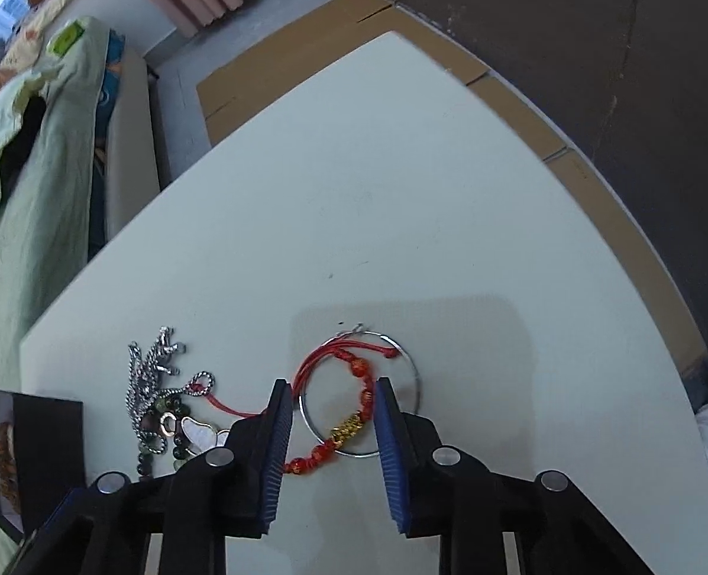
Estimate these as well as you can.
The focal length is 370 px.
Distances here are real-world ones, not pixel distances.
1. Please determine how far apart the spot at x=175, y=265 and the spot at x=376, y=152 are.
It comes to 132 mm.
2. How far away does the spot at x=258, y=354 sit from the point where this was shot?
I'd say 163 mm.
3. Has the spot at x=449, y=413 got more than 200 mm of space between it and the camera?
no
4. Tell me which of the spot at x=175, y=265 and the spot at x=376, y=152 is more distant from the lens.
The spot at x=175, y=265 is further away.
5. Depth reading at the spot at x=160, y=107?
Close to 1119 mm.
6. Please report the distance between the lens and the spot at x=406, y=491.
I'd estimate 72 mm.
7. What's the camera depth reading for the spot at x=449, y=109?
It's roughly 162 mm from the lens.
